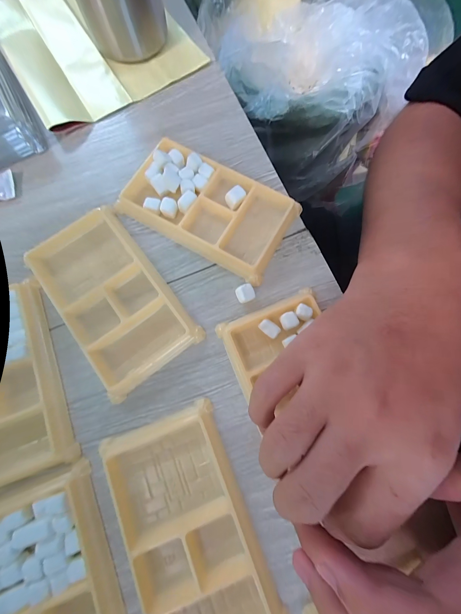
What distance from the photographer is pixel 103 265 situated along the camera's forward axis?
187mm

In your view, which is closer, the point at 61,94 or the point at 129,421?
the point at 129,421

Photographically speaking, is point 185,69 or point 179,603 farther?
point 185,69

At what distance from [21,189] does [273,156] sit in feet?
1.331

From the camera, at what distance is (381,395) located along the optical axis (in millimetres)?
100

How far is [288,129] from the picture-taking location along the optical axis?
0.404 metres

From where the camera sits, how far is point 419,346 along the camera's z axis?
0.361 feet

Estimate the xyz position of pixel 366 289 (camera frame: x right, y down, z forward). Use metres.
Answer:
(0.078, -0.010, 0.133)

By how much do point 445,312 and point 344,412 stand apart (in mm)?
75

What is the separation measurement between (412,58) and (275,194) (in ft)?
1.546

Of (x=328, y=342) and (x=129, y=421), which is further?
(x=129, y=421)

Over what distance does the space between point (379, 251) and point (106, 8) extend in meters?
0.305

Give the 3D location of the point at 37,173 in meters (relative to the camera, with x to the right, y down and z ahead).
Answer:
(-0.173, -0.120, 0.207)

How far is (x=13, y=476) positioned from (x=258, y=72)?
0.585 metres

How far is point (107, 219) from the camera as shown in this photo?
7.30 inches

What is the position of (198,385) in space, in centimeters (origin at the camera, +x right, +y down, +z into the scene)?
(-2.3, 5.7, 16.9)

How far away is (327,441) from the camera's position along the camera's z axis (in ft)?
0.328

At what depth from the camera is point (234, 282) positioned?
185mm

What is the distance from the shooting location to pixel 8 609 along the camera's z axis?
13.1cm

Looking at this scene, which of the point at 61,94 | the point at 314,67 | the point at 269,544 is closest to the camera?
the point at 269,544

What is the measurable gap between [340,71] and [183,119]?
39.0 centimetres

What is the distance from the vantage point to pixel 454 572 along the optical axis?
0.091 meters

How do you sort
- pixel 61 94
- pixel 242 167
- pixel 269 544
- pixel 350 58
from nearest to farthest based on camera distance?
pixel 269 544
pixel 242 167
pixel 61 94
pixel 350 58
